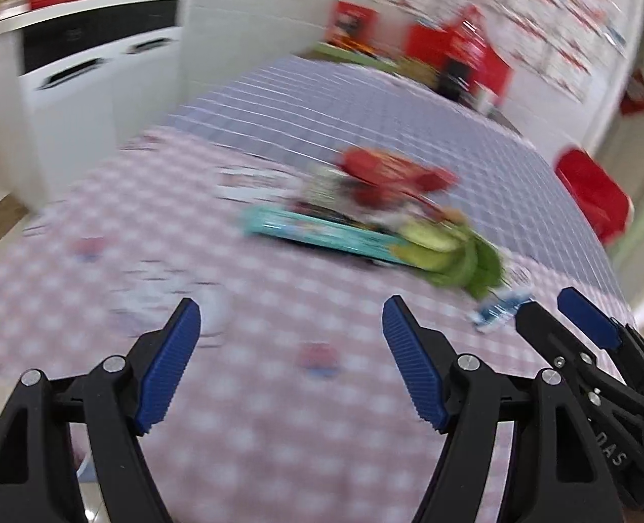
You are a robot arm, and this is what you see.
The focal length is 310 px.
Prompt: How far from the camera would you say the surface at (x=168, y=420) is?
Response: Approx. 14.3 centimeters

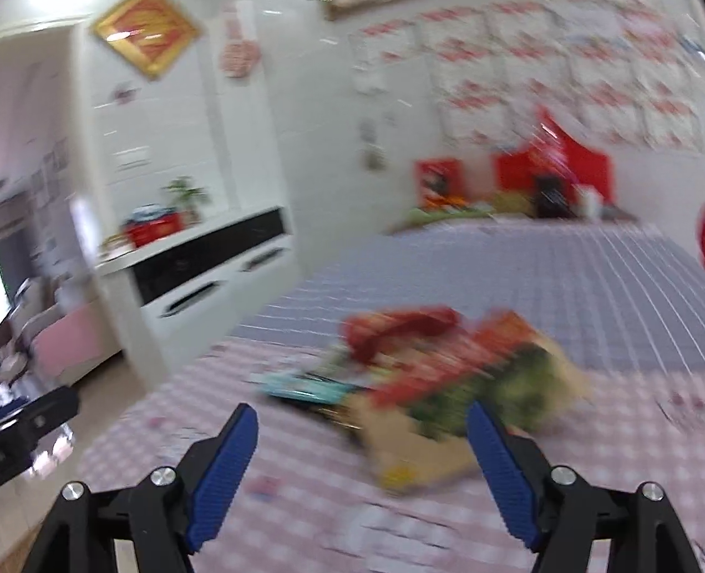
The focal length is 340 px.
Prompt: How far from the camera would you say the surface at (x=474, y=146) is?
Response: Approx. 118.5 centimeters

